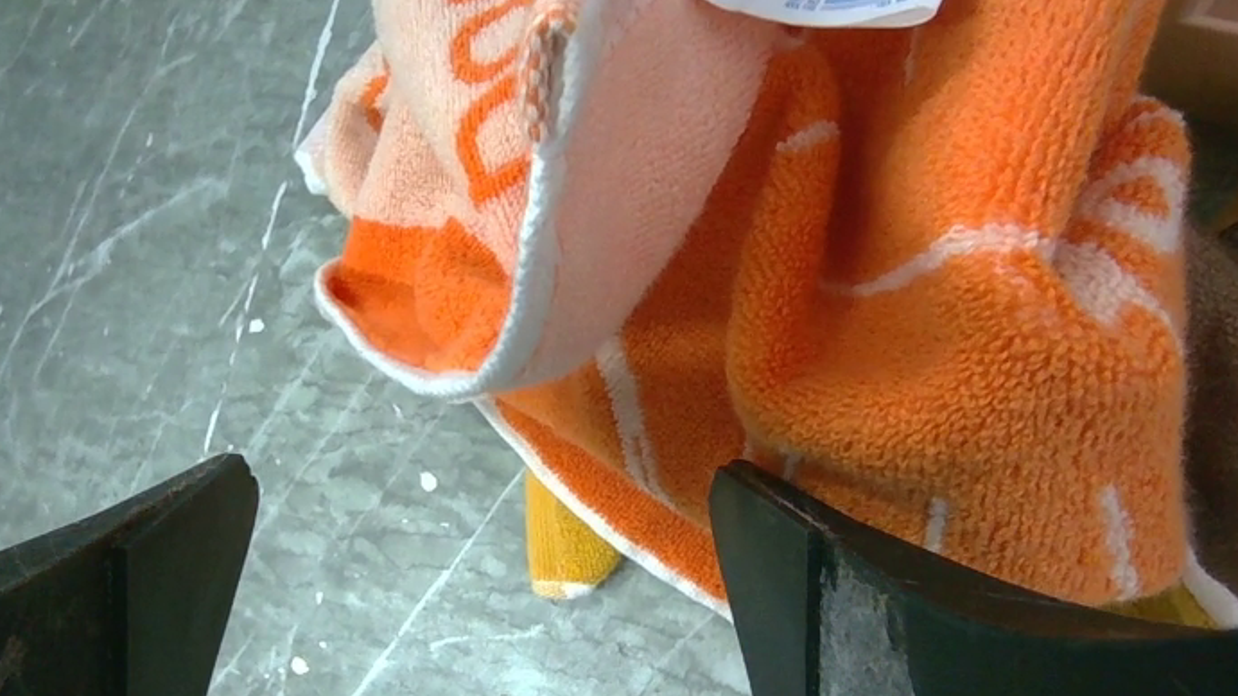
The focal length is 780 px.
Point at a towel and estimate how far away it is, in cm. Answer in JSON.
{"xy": [768, 244], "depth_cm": 12.8}
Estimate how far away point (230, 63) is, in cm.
36.2
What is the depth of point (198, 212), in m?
0.36
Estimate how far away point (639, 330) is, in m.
0.17
